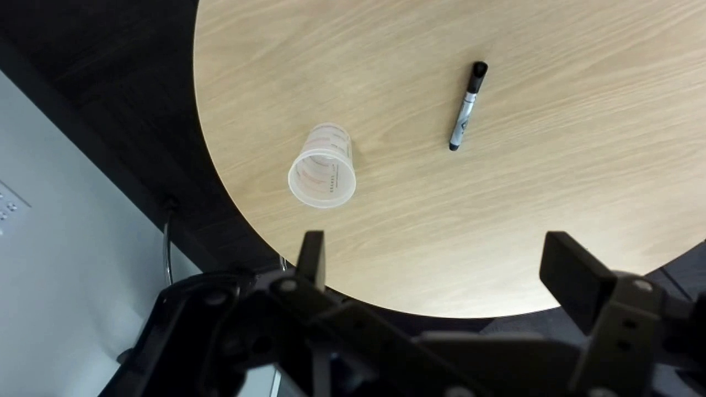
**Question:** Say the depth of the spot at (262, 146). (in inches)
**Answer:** Close to 25.3 inches.

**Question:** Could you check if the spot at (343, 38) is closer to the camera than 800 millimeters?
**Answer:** Yes.

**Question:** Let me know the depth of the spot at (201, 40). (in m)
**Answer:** Roughly 0.546 meters.

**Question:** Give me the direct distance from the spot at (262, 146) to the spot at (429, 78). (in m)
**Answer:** ~0.277 meters

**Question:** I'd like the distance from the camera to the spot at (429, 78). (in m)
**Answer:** It's 0.565 meters away.

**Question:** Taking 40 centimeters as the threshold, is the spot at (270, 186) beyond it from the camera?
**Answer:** Yes.

